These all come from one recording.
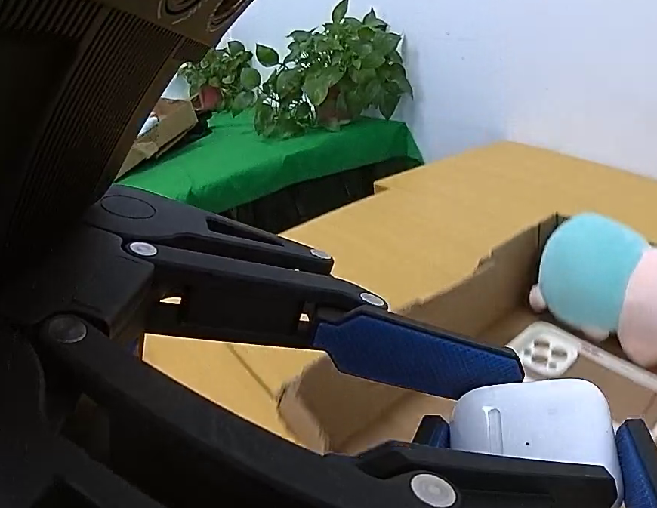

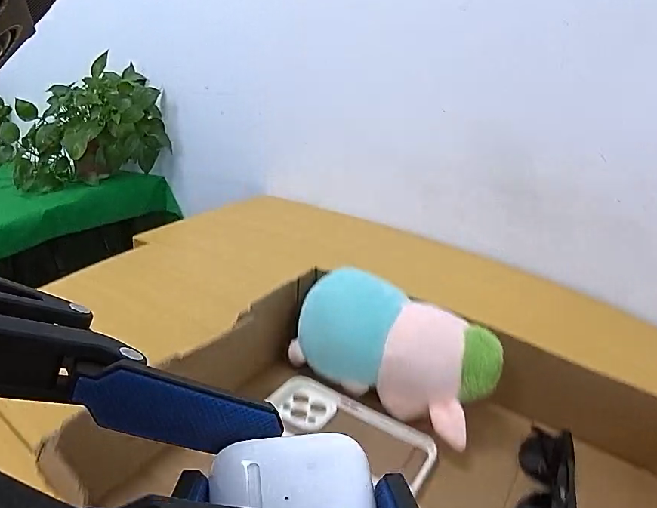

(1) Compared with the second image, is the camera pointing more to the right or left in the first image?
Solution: Left.
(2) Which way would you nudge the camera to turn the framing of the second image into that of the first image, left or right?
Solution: Left.
